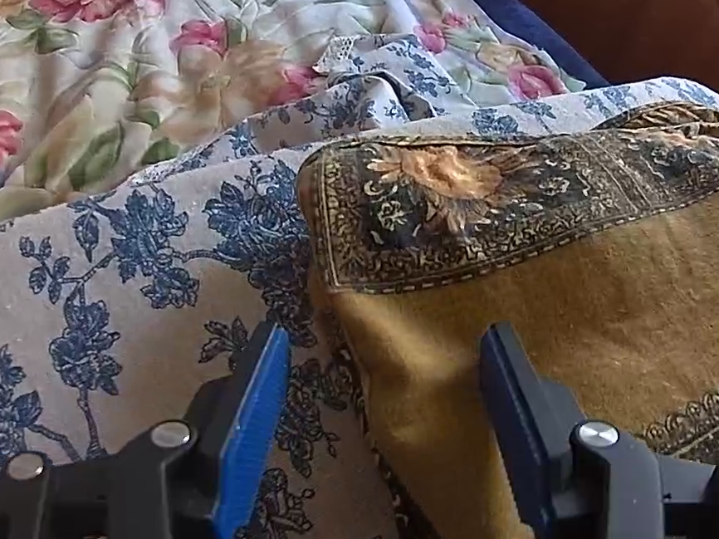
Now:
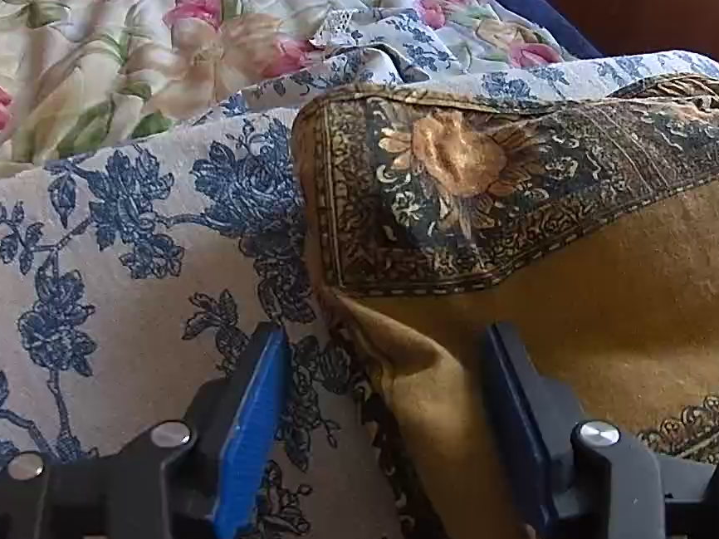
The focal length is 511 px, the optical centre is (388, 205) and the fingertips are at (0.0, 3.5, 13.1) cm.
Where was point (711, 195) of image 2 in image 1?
[693, 216]
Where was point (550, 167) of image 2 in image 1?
[543, 185]
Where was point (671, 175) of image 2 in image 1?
[654, 198]
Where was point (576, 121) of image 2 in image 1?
[567, 146]
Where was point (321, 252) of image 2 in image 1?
[320, 272]
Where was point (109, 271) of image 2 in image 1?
[131, 301]
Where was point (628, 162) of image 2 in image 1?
[615, 184]
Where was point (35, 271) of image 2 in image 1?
[63, 301]
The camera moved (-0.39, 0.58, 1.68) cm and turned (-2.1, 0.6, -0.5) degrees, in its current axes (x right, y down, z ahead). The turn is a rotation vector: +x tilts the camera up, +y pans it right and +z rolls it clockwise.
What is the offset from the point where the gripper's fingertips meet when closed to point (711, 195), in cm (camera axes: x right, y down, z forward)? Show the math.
Match in image 1: (693, 216)
Lens distortion: too large to triangulate
Depth by eye ≈ 13.6 cm
Right of the camera ≈ 10.1 cm
Down from the camera ≈ -0.3 cm
Offset = (right, down, depth) - fingertips = (10.1, -0.3, 13.6) - (0.0, 3.5, 13.1) = (10.1, -3.8, 0.5) cm
If I closed now, would that point be between the fingertips? no
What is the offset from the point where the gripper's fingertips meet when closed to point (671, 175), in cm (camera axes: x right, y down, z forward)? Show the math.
Match in image 1: (654, 198)
Lens distortion: too large to triangulate
Depth by eye ≈ 14.0 cm
Right of the camera ≈ 8.7 cm
Down from the camera ≈ -0.9 cm
Offset = (right, down, depth) - fingertips = (8.7, -0.9, 14.0) - (0.0, 3.5, 13.1) = (8.7, -4.4, 0.9) cm
If I closed now, would that point be between the fingertips? no
